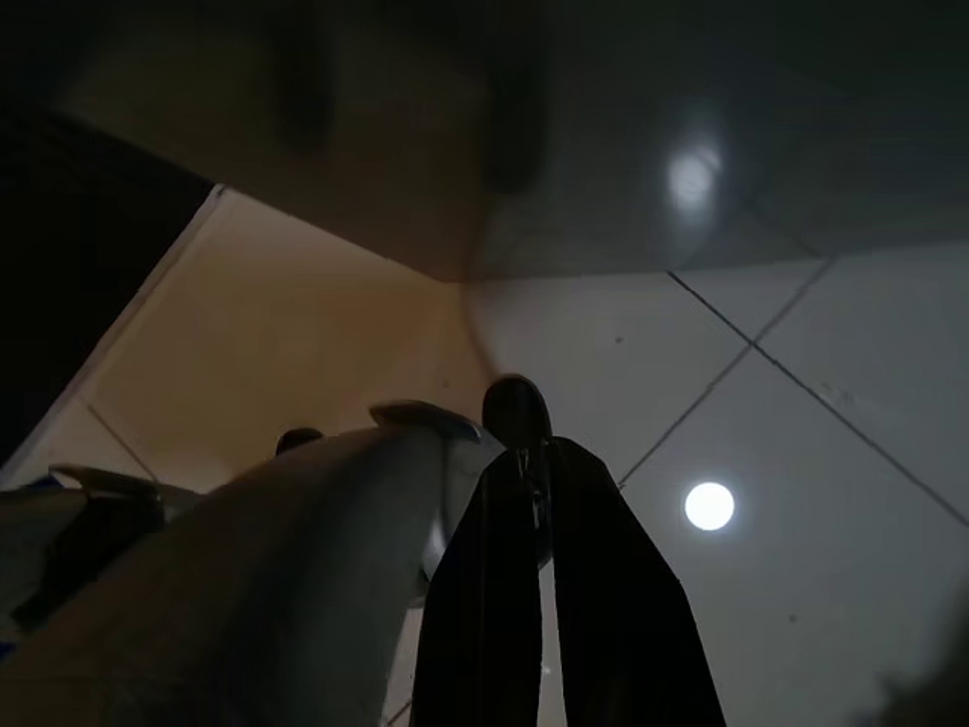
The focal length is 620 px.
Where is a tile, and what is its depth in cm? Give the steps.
Position in the image: (621, 352)
Edge pixels: (542, 388), (648, 274)
Size in pixels = sqrt((648 - 542)^2 + (388 - 274)^2) = 156 px
Physical size ≈ 15.5 cm
Distance = focal length * physical size / size in pixels = 620 * 15.5 / 156 = 61.6 cm
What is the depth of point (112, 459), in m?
0.738
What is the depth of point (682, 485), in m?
0.580
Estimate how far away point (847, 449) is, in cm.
55.7
